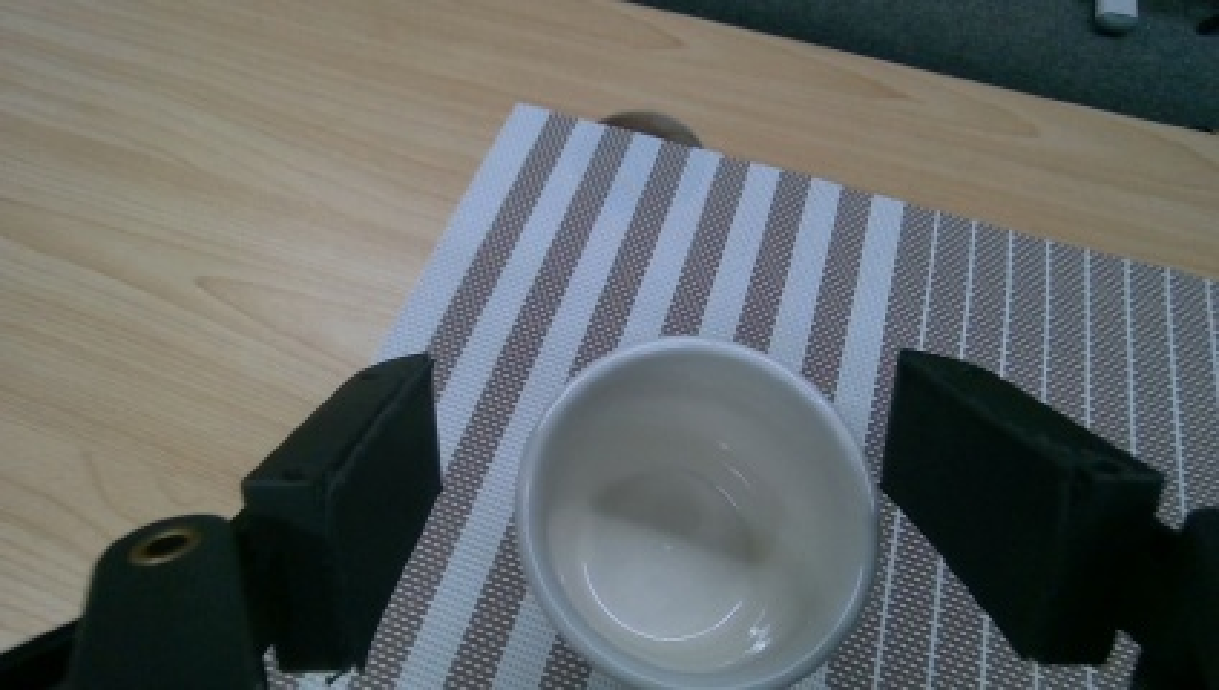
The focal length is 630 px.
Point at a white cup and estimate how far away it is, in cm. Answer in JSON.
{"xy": [697, 501], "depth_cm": 13.7}
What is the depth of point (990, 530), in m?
0.076
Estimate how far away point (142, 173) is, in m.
0.228
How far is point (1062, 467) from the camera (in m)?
0.066
